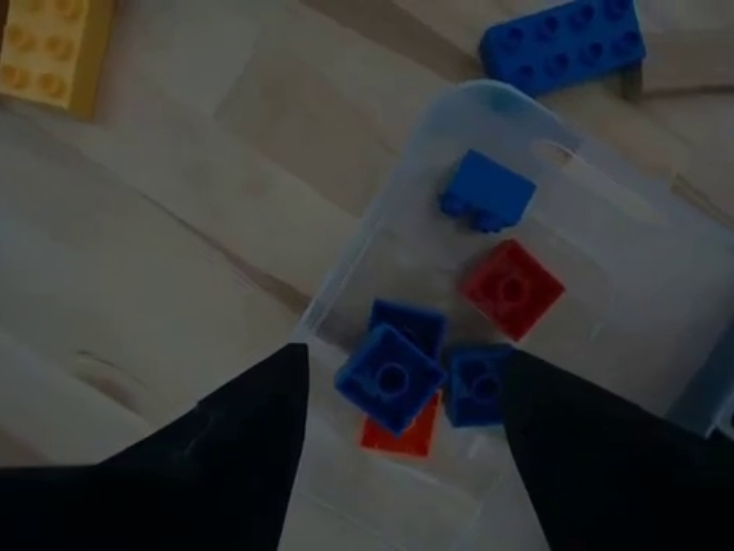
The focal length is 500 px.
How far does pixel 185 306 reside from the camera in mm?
235

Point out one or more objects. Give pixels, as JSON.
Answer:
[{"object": "clear bin", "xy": [725, 308]}]

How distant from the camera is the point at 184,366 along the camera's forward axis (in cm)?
23.7

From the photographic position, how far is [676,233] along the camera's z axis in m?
0.24

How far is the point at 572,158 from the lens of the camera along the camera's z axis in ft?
0.77

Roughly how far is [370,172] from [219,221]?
0.07 metres

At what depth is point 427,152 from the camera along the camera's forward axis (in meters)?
0.23

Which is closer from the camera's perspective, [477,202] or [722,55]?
[477,202]

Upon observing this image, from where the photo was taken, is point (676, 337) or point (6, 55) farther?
point (676, 337)

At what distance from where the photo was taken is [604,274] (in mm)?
243

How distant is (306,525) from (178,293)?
0.430 feet

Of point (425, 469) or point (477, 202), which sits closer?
point (477, 202)

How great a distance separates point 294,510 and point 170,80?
215 mm

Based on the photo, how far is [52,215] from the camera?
0.23 meters

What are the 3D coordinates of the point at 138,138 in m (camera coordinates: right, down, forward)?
(-0.107, -0.064, 0.229)

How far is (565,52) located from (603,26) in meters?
0.02

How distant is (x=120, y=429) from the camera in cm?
23.8

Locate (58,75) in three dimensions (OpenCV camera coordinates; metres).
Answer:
(-0.129, -0.084, 0.205)
